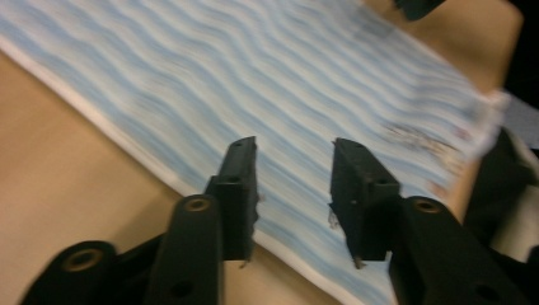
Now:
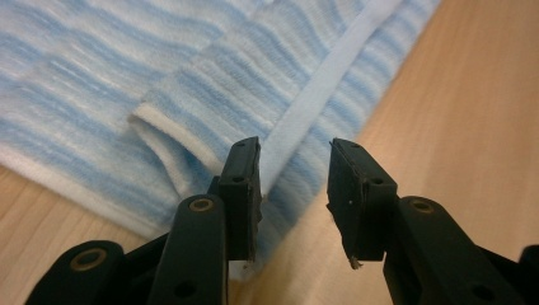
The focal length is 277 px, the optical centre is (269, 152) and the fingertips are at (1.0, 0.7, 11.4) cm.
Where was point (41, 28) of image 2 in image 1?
[78, 19]
